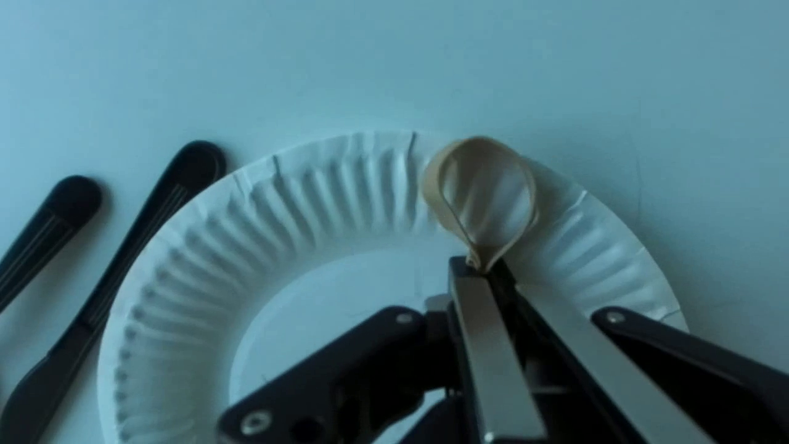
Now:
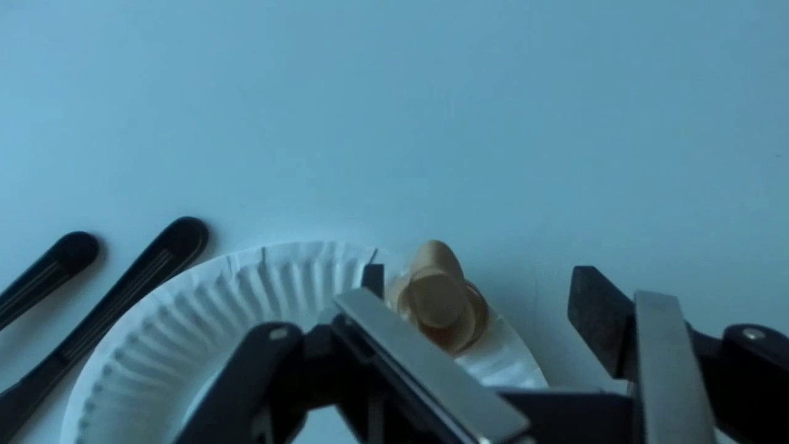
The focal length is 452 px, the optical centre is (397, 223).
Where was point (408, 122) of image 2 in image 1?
out of view
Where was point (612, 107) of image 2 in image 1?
out of view
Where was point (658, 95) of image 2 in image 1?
out of view
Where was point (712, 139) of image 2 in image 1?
out of view
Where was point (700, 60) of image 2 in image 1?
out of view
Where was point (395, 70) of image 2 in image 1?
out of view
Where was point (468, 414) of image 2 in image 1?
on the gripper
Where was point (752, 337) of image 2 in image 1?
on the gripper
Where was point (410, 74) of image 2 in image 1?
out of view
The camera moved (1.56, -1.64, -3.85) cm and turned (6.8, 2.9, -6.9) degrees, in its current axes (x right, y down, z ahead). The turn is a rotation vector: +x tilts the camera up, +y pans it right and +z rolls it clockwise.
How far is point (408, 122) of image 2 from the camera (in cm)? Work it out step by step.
Match in image 1: out of view, so can't triangulate
Depth ≈ 19.6 cm
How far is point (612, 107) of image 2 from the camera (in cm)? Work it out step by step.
Match in image 1: out of view, so can't triangulate
Depth ≈ 19.3 cm
